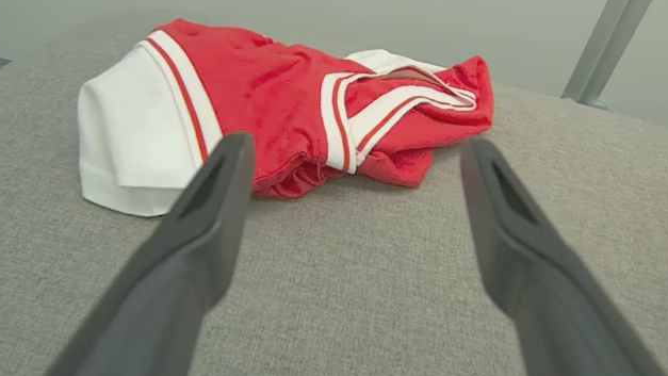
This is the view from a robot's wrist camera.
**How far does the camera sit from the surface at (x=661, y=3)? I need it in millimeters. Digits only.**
697

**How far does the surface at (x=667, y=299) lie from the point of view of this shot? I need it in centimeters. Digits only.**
28.4

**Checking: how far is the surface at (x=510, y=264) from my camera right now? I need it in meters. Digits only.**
0.080

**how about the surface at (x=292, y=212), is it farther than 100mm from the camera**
Yes.

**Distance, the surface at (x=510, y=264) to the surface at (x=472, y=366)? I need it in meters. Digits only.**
0.174

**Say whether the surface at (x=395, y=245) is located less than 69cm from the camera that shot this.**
Yes.

